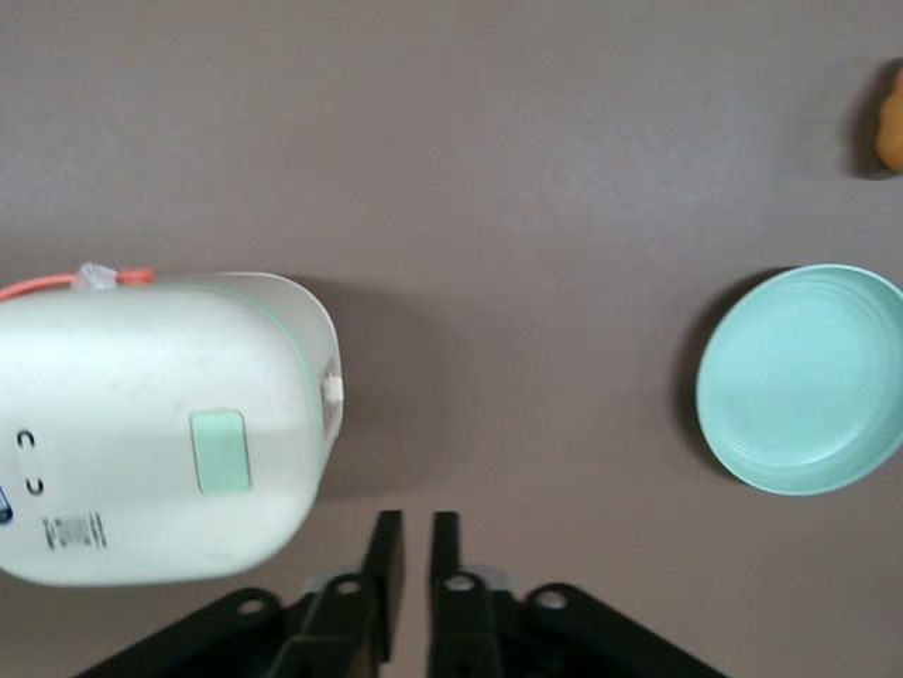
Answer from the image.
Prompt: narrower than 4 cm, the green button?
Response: yes

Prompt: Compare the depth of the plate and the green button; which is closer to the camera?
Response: the green button

